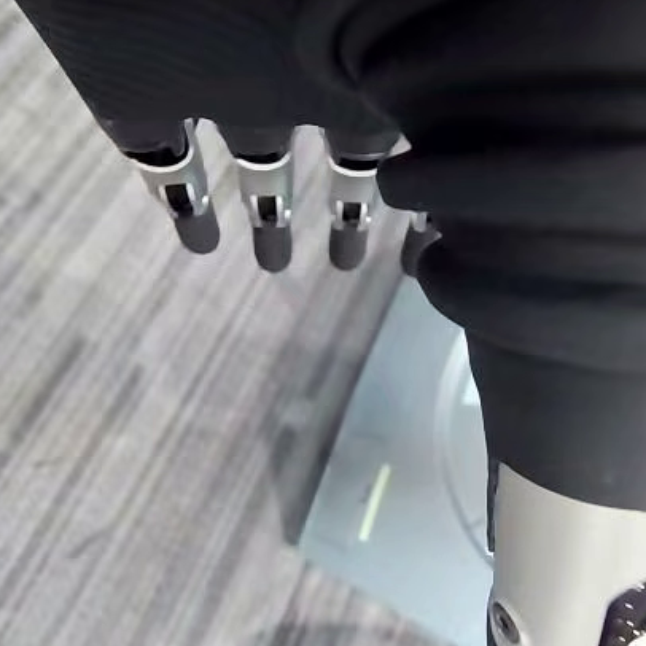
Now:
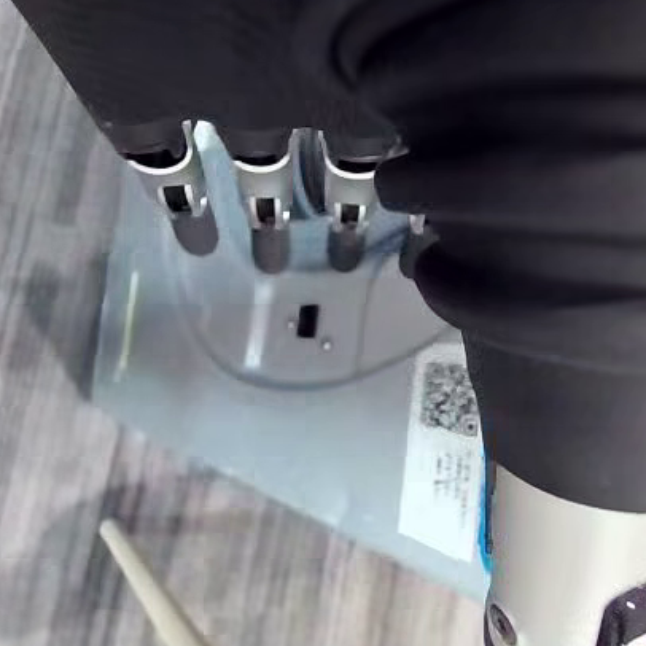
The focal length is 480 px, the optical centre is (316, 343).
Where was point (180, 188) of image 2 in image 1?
on the gripper
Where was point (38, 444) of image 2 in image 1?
[246, 573]
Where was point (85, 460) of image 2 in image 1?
[273, 594]
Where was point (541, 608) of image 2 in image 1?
on the gripper
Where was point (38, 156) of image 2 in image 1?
[304, 347]
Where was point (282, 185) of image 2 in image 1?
on the gripper
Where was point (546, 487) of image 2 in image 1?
on the gripper
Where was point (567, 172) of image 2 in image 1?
on the gripper
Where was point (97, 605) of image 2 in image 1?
out of view
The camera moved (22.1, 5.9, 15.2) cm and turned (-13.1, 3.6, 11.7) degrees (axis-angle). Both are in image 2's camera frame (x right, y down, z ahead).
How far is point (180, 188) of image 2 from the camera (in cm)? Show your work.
Match in image 1: it moves with the camera, so can't triangulate
Depth ≈ 14.3 cm
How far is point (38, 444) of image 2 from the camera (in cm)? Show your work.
Match in image 1: (246, 573)
Lens distortion: small
Without the rotation = (246, 573) rotated by (13.1, -3.6, -11.7) degrees = (256, 463)
Disparity in x = 256 - 38 = 218 px
Pixels from centre = 256 - 316 = -60 px
Depth = (focal length * move right - pixels from centre * move ahead) / disparity = (480 * 22.1 - (-60) * 15.2) / 218 = (10608 - (-912)) / 218 = 11520 / 218 = 52.8 cm
